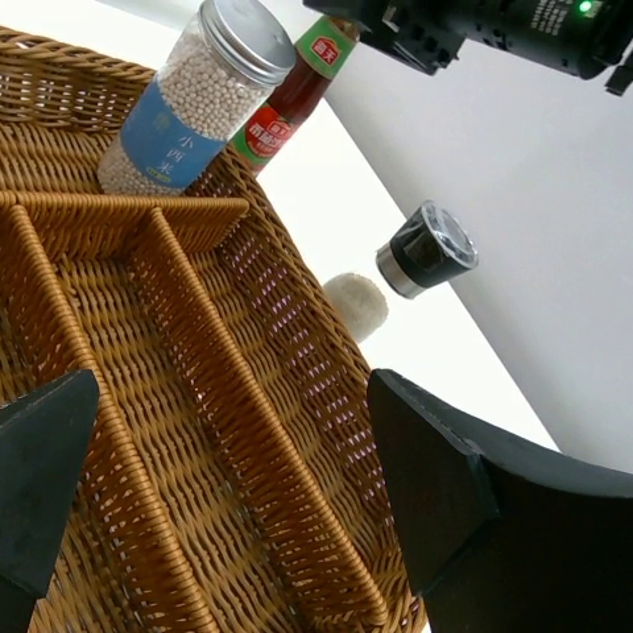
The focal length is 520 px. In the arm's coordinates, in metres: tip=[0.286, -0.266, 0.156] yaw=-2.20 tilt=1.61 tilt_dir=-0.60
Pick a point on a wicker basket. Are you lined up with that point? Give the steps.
Wicker basket: at (234, 513)
Spot straight below the gripper: (62, 521)
Error right in the image: about 0.094 m
Error up in the image: about 0.026 m
Image right, in the arm's axes = (cos(yaw), sin(yaw)) = (cos(-2.20), sin(-2.20)) = (-0.589, -0.808)
Image up, in the arm's axes = (-sin(yaw), cos(yaw)) = (0.808, -0.589)
Move = error right * image right + error up * image up = 0.094 * (-0.589, -0.808) + 0.026 * (0.808, -0.589) = (-0.034, -0.091) m
Target = tip + move = (0.286, -0.266) + (-0.034, -0.091) = (0.252, -0.357) m
Distance to move = sqrt((-0.034)^2 + (-0.091)^2) = 0.097 m
Lined up (within 0.02 m)? 0.097 >= 0.02, so no
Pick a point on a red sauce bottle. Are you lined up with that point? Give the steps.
Red sauce bottle: at (325, 46)
Spot straight below the gripper: (62, 521)
Error right in the image: about 0.070 m
Error up in the image: about 0.339 m
Image right, in the arm's axes = (cos(yaw), sin(yaw)) = (cos(-2.20), sin(-2.20)) = (-0.589, -0.808)
Image up, in the arm's axes = (-sin(yaw), cos(yaw)) = (0.808, -0.589)
Move = error right * image right + error up * image up = 0.070 * (-0.589, -0.808) + 0.339 * (0.808, -0.589) = (0.233, -0.256) m
Target = tip + move = (0.286, -0.266) + (0.233, -0.256) = (0.519, -0.522) m
Distance to move = sqrt(0.233^2 + (-0.256)^2) = 0.346 m
Lined up (within 0.02 m)? 0.346 >= 0.02, so no
